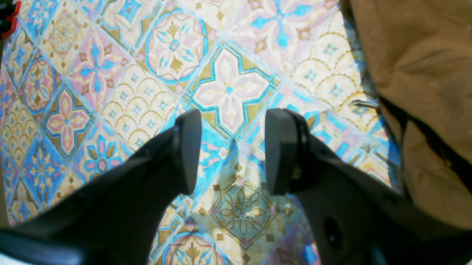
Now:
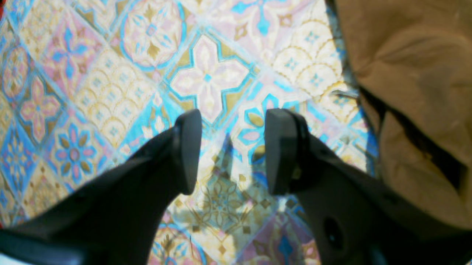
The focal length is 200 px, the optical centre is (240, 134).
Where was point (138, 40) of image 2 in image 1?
[162, 55]
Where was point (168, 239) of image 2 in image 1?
[193, 247]
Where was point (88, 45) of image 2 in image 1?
[115, 61]
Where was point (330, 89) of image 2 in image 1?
[350, 99]
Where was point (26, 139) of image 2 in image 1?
[54, 151]
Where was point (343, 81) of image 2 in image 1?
[362, 91]
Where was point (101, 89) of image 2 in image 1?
[127, 102]
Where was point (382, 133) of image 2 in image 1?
[405, 142]
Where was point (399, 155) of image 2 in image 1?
[422, 162]
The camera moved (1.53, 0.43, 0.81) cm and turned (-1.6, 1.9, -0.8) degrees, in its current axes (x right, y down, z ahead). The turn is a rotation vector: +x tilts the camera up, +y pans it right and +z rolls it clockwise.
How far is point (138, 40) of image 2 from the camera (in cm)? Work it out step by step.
Match in image 1: (162, 55)
Lens distortion: small
Without the rotation = (162, 55) rotated by (1.6, -1.9, 0.8) degrees = (154, 46)
Shift in x = 154 − 138 = 16 px
Pixels from centre = 154 − 240 = -86 px
Depth = (focal length × move right − pixels from centre × move ahead) ÷ shift = (200 × 1.53 − (-86) × 0.81) ÷ 16 = (306 − (-69.66)) ÷ 16 = 375.66 ÷ 16 = 23.5 cm
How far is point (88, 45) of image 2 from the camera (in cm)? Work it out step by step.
Match in image 1: (115, 61)
Lens distortion: small
Without the rotation = (115, 61) rotated by (1.6, -1.9, 0.8) degrees = (105, 51)
Shift in x = 105 − 88 = 17 px
Pixels from centre = 105 − 240 = -135 px
Depth = (focal length × move right − pixels from centre × move ahead) ÷ shift = (200 × 1.53 − (-135) × 0.81) ÷ 17 = (306 − (-109.35)) ÷ 17 = 415.35 ÷ 17 = 24.4 cm
